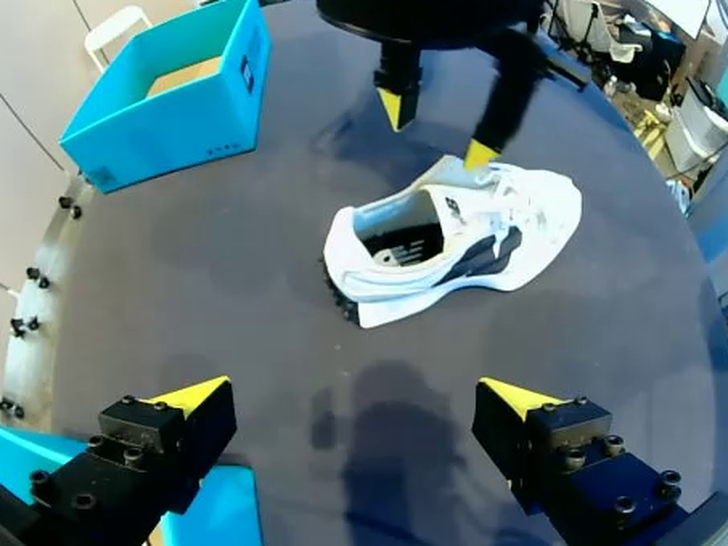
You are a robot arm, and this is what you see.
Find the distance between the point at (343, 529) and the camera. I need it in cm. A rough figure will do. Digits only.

25

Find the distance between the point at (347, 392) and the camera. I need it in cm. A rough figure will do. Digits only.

31

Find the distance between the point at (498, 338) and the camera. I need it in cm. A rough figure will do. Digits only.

32

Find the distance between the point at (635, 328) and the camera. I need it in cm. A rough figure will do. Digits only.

30

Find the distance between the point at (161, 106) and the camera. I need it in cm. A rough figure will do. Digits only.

34

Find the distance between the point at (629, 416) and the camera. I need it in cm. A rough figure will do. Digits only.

26

